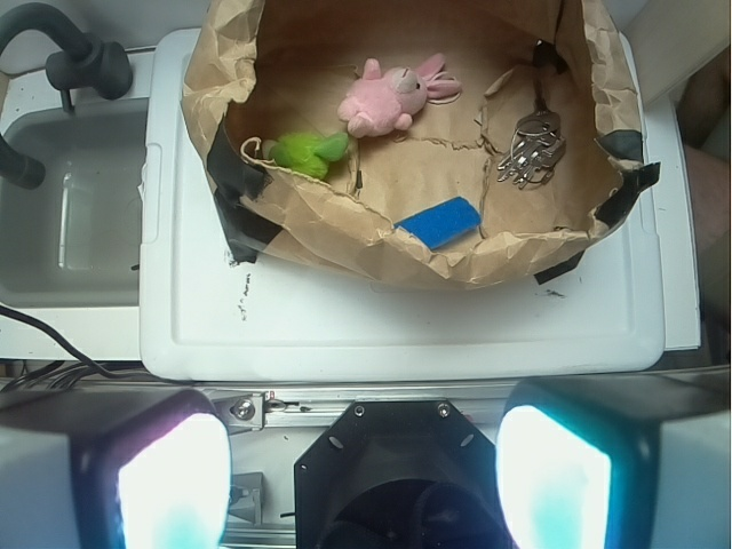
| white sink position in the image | x=69, y=219 |
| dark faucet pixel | x=85, y=69 |
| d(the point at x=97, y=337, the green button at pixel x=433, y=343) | Not found |
